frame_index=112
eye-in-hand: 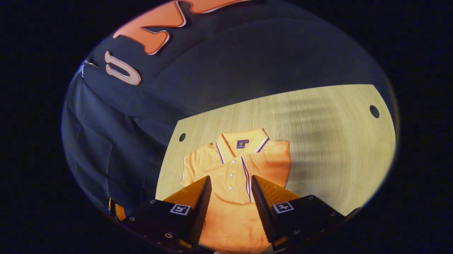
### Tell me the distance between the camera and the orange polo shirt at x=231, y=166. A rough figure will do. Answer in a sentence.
The orange polo shirt at x=231, y=166 lies at roughly 30cm from the camera.

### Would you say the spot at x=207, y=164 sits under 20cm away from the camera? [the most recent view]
nope

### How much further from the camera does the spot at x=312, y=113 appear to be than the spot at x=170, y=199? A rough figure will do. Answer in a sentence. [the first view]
From the viewpoint, the spot at x=312, y=113 is farther than the spot at x=170, y=199 by approximately 16cm.

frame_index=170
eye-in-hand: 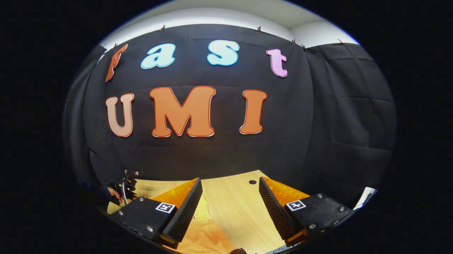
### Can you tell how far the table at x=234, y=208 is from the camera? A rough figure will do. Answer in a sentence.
The table at x=234, y=208 appears at a camera distance of 39cm.

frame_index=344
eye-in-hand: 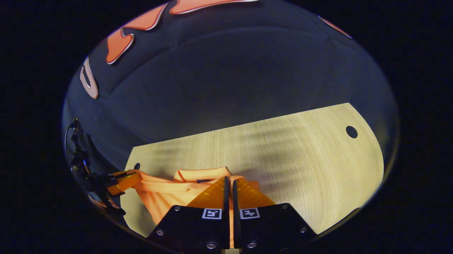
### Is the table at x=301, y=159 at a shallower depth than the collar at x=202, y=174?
yep

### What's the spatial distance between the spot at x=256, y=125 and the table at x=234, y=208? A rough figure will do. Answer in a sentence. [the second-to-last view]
As the crow flies, the spot at x=256, y=125 to the table at x=234, y=208 is 53cm.

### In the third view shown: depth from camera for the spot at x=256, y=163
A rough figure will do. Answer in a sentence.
From the lens, the spot at x=256, y=163 is about 25cm away.

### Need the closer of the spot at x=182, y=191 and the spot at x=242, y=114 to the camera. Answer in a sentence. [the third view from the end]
Depth-wise, of the spot at x=182, y=191 and the spot at x=242, y=114, the nearer is the spot at x=182, y=191.

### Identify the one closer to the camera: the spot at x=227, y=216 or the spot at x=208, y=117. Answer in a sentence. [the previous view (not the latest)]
The spot at x=227, y=216 and the spot at x=208, y=117 differ in depth, and the closer of them is the spot at x=227, y=216.

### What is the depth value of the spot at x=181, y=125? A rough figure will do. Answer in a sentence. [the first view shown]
By my estimate, the spot at x=181, y=125 is 58cm from the camera.

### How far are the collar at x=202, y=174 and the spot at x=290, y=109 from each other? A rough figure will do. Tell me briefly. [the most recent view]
Straight-line distance, the collar at x=202, y=174 to the spot at x=290, y=109: 33cm.

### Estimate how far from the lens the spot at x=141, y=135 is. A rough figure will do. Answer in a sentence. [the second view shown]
The camera is separated from the spot at x=141, y=135 by 48cm.

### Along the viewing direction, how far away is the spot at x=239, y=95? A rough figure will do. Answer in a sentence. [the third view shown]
The spot at x=239, y=95 lies at roughly 26cm from the camera.

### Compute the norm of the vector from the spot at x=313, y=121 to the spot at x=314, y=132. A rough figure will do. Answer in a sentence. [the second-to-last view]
The Euclidean distance from the spot at x=313, y=121 to the spot at x=314, y=132 measures 11cm.

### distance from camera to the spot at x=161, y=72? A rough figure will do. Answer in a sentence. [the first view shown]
The spot at x=161, y=72 sits 28cm from the camera.

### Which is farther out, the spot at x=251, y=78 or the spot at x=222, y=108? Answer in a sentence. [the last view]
From the camera's viewpoint, the farther of the spot at x=251, y=78 and the spot at x=222, y=108 is the spot at x=222, y=108.

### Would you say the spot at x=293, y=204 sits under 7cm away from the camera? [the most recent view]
nope

